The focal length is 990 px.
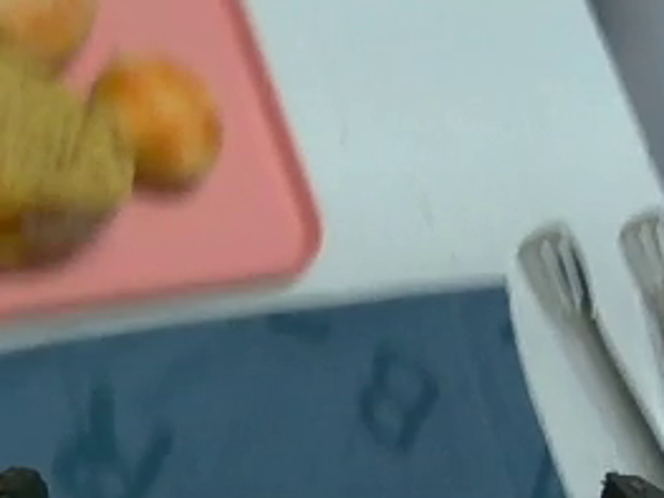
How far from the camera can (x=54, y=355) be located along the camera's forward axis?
1.446ft

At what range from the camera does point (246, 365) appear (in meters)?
0.497

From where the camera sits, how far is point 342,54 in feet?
2.114

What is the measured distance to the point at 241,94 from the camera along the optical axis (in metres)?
0.575

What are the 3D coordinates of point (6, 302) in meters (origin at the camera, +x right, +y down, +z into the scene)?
(-0.143, 0.024, 0.439)

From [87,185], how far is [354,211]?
0.200 metres

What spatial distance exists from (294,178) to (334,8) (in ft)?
0.484

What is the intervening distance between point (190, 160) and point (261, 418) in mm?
131

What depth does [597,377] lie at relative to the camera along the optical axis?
2.181 feet

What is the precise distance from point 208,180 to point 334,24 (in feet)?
0.563

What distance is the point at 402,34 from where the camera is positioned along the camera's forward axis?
2.270ft

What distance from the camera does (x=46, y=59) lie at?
0.482 metres

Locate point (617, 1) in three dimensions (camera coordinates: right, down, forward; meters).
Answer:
(0.256, -0.219, 0.916)

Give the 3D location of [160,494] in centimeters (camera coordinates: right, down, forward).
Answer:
(-7.8, 11.1, 44.3)

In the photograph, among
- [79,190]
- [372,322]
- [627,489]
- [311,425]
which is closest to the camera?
[627,489]

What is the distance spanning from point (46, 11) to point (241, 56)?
5.20 inches

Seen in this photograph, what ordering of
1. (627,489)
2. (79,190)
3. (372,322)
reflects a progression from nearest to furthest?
(627,489), (79,190), (372,322)

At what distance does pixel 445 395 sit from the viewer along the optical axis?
571mm

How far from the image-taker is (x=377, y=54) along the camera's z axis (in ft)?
2.184

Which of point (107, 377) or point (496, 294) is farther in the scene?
point (496, 294)

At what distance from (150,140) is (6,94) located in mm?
77

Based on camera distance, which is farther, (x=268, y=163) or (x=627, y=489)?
(x=268, y=163)

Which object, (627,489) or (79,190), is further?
(79,190)
